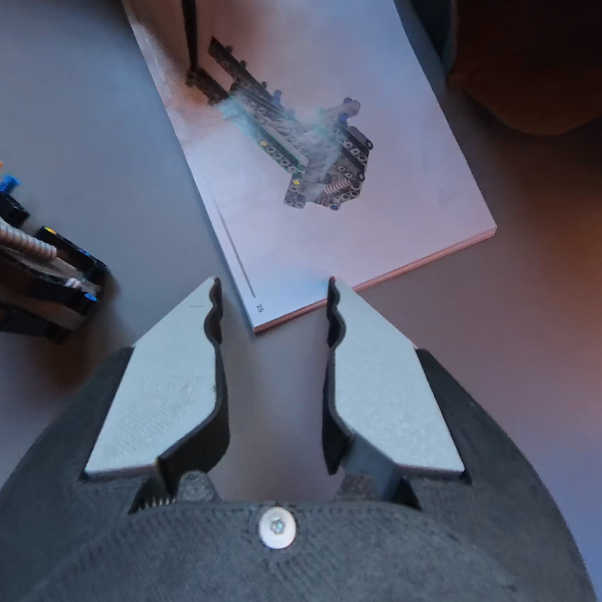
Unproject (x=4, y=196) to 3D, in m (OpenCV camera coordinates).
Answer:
(-0.132, -0.046, 0.131)

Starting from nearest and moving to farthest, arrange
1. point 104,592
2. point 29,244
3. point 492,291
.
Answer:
1. point 104,592
2. point 29,244
3. point 492,291

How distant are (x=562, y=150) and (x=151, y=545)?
0.224 m

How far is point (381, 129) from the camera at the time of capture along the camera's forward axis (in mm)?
165

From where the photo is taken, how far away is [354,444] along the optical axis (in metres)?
0.068

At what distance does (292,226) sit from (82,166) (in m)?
0.116

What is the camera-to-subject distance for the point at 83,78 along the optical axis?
6.51 inches

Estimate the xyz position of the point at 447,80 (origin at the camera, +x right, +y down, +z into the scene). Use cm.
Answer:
(7.3, -11.0, 16.9)

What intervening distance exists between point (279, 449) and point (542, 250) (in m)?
0.160

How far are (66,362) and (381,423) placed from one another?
15.7 cm

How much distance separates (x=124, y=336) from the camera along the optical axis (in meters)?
0.152

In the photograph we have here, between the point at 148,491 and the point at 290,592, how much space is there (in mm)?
32

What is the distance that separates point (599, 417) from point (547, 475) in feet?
0.119

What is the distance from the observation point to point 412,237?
6.33 inches

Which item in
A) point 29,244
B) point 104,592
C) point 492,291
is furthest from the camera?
point 492,291

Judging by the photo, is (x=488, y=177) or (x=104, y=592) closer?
(x=104, y=592)

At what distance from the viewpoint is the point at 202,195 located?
15.9 cm

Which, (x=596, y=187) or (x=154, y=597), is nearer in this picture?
(x=154, y=597)

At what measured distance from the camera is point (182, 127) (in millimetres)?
161

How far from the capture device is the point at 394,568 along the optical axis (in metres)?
0.046

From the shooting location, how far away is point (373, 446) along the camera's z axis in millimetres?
67

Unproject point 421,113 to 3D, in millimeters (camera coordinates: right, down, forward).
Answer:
(59, -93, 167)
